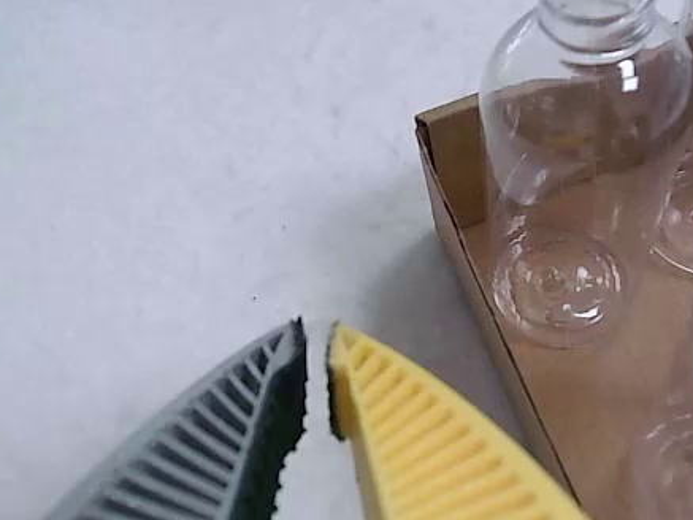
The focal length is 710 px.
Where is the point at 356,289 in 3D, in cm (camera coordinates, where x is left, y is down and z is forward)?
(-0.4, 1.1, 28.2)

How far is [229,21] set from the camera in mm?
378

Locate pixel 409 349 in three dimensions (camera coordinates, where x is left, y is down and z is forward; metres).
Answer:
(-0.024, 0.034, 0.272)

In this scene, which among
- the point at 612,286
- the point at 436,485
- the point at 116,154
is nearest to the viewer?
the point at 436,485

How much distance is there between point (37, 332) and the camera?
0.987 ft

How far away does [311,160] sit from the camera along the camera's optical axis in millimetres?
319

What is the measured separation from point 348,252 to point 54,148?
0.168 meters

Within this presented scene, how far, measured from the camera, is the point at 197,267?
30.1cm

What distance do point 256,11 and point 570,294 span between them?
9.07 inches

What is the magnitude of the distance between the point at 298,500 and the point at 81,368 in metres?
0.101

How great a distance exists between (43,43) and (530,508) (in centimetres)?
39.8

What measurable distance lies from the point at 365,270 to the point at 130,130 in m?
0.148

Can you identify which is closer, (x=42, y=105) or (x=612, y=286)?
(x=612, y=286)

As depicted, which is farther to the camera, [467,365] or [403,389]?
[467,365]

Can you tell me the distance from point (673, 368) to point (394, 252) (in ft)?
0.366

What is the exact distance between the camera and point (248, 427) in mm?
107

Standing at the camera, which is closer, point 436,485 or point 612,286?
point 436,485

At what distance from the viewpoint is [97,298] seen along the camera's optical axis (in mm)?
303

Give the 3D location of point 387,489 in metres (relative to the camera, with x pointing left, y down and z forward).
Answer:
(-0.006, 0.031, 0.099)

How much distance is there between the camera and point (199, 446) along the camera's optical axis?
10.3 cm

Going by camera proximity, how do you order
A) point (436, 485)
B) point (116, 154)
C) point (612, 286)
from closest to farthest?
point (436, 485)
point (612, 286)
point (116, 154)

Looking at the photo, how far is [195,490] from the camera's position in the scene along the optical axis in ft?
0.311

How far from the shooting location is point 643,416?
25.6cm
